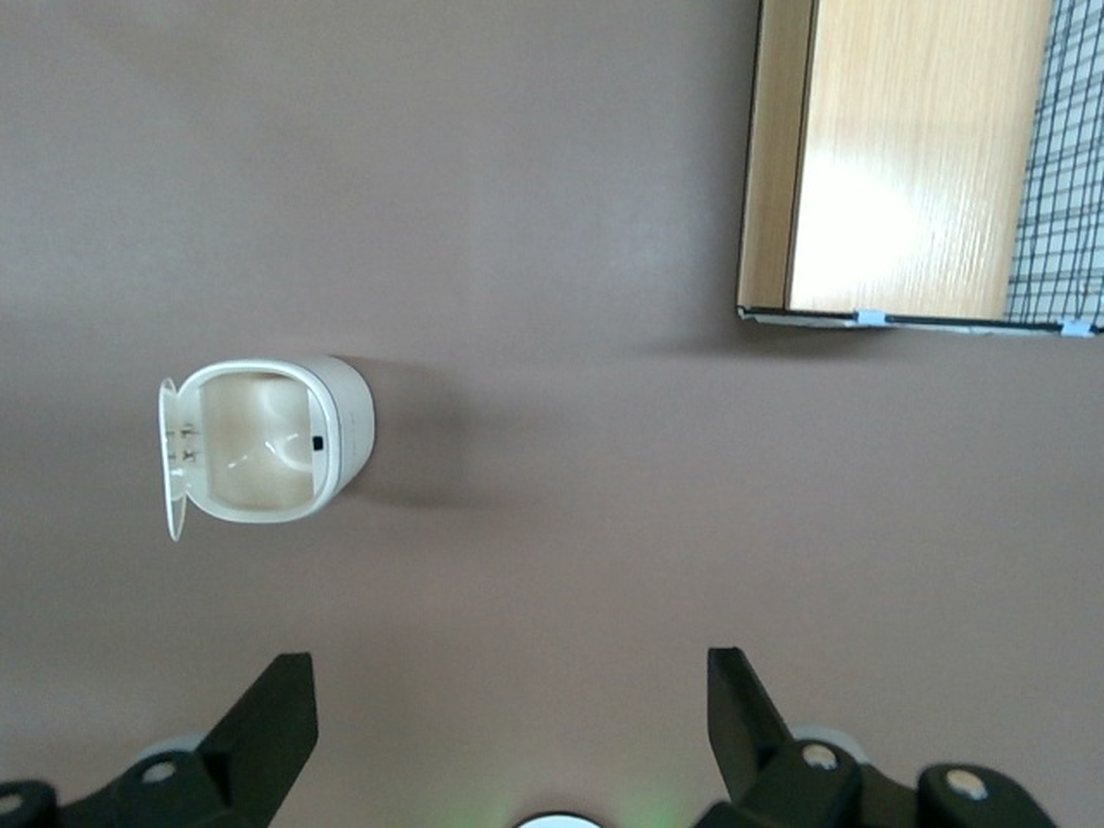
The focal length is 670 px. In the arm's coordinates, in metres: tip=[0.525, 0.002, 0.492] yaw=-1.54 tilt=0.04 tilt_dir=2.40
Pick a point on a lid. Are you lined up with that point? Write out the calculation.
Lid: pixel (169, 461)
Spot straight below the gripper: (567, 389)
Offset right in the picture ≈ -0.296 m
Offset up in the picture ≈ -0.028 m
Picture right, in the arm's axes = (cos(yaw), sin(yaw)) = (cos(-1.54), sin(-1.54)) = (0.031, -1.000)
Picture up, in the arm's axes = (-sin(yaw), cos(yaw)) = (1.000, 0.031)
Move = offset right × picture right + offset up × picture up = -0.296 × (0.031, -1.000) + (-0.028) × (1.000, 0.031) = (-0.037, 0.295) m
Goal = tip + move = (0.525, 0.002) + (-0.037, 0.295) = (0.488, 0.297) m
Distance to move = √((-0.037)² + 0.295²) = 0.297 m
Lined up (within 0.02 m)? 0.297 ≥ 0.02, so no
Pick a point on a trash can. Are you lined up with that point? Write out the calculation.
Trash can: pixel (264, 442)
Spot straight below the gripper: (567, 389)
Offset right in the picture ≈ -0.244 m
Offset up in the picture ≈ -0.024 m
Picture right, in the arm's axes = (cos(yaw), sin(yaw)) = (cos(-1.54), sin(-1.54)) = (0.031, -1.000)
Picture up, in the arm's axes = (-sin(yaw), cos(yaw)) = (1.000, 0.031)
Move = offset right × picture right + offset up × picture up = -0.244 × (0.031, -1.000) + (-0.024) × (1.000, 0.031) = (-0.032, 0.243) m
Goal = tip + move = (0.525, 0.002) + (-0.032, 0.243) = (0.493, 0.245) m
Distance to move = √((-0.032)² + 0.243²) = 0.245 m
Lined up (within 0.02 m)? 0.245 ≥ 0.02, so no
